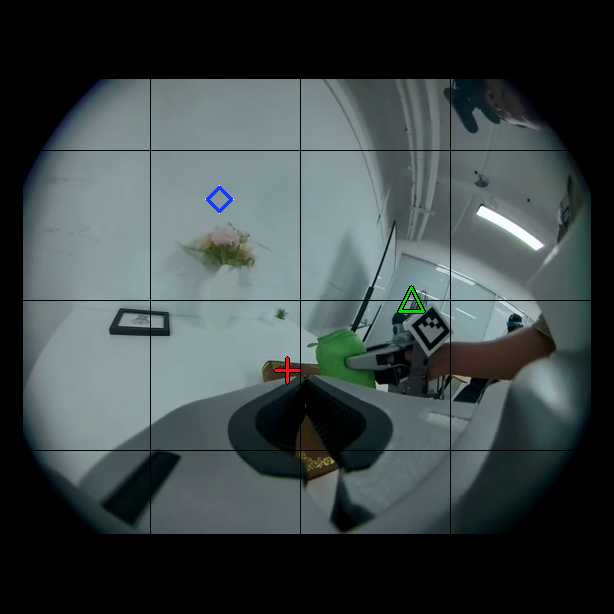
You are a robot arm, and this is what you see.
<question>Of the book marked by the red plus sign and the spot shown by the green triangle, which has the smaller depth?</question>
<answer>The book marked by the red plus sign is closer to the camera.</answer>
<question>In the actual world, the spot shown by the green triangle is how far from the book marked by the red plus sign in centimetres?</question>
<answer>My estimate is 295.1 centimeters.</answer>
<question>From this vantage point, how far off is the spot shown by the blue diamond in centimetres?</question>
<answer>It's about 29.6 centimeters away.</answer>
